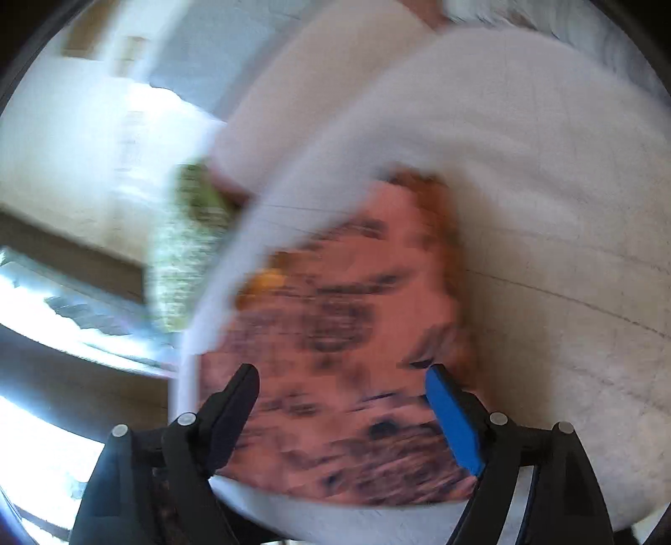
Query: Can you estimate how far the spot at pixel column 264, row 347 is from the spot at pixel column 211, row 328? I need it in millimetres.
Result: I get 303 mm.
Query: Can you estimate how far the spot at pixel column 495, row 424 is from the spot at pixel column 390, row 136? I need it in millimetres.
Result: I get 303 mm.
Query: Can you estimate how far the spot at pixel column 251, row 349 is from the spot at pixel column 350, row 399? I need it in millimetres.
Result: I get 168 mm.
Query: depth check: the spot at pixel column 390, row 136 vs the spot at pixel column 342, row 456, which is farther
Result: My answer is the spot at pixel column 390, row 136.
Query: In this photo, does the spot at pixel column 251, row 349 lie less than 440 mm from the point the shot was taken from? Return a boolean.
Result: true
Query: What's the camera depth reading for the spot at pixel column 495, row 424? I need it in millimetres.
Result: I'd estimate 65 mm.
